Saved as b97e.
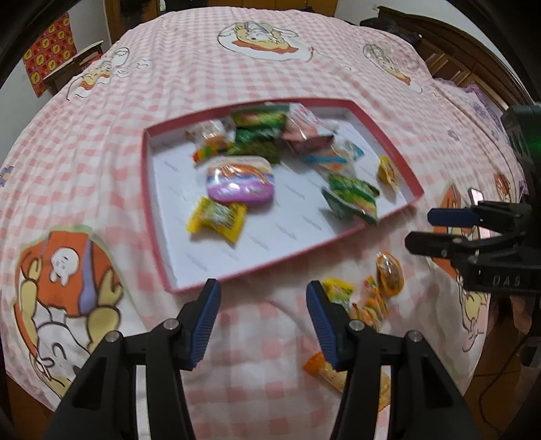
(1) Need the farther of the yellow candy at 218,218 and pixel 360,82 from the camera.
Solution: Pixel 360,82
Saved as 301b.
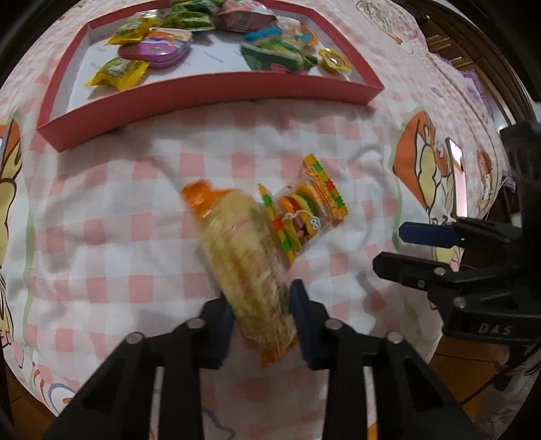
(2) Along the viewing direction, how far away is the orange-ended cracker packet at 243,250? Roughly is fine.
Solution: 10 centimetres
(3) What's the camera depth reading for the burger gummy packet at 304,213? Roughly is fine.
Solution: 12 centimetres
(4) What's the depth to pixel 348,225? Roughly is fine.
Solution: 15 centimetres
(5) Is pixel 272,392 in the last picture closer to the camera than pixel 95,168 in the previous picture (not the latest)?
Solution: Yes
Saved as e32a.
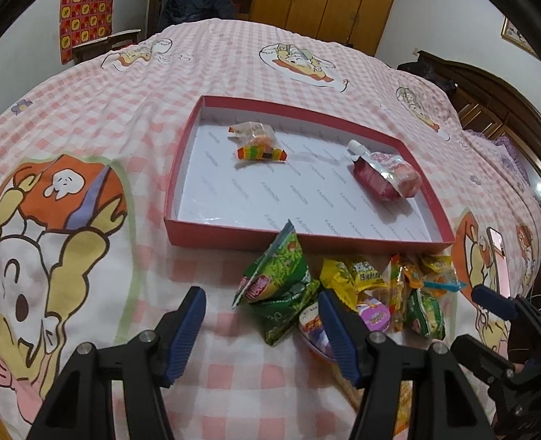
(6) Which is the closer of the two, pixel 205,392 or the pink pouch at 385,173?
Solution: Pixel 205,392
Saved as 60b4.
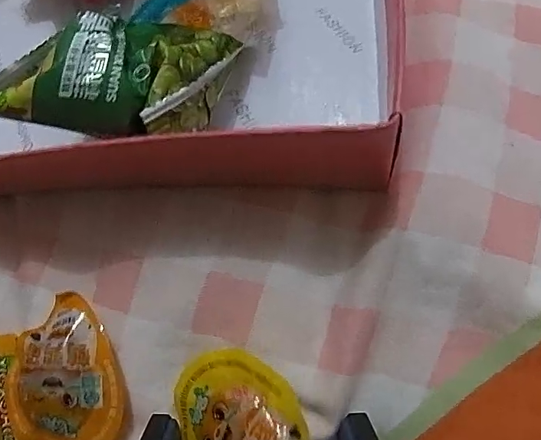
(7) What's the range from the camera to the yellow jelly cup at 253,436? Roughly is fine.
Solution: 10 centimetres
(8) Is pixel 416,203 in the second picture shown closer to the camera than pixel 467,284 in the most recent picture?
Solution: No
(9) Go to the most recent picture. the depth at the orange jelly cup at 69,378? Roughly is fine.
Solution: 11 centimetres
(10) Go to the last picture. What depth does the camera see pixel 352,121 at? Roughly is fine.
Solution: 13 centimetres
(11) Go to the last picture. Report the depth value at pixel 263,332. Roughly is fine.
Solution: 11 centimetres
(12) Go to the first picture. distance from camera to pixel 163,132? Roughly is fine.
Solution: 19 centimetres
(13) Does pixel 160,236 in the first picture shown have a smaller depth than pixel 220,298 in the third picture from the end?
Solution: No
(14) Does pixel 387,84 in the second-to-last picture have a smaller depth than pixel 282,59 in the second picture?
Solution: No
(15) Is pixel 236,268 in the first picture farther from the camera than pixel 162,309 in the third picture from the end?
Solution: Yes
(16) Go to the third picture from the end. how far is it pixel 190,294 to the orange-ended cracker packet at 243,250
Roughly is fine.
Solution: 4 centimetres
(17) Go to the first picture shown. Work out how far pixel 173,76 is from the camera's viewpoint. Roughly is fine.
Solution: 29 centimetres
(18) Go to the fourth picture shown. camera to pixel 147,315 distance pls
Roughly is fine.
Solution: 12 centimetres
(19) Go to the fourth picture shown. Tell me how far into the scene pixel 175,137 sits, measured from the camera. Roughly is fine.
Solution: 10 centimetres
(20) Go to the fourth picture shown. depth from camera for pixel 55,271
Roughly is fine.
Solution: 13 centimetres
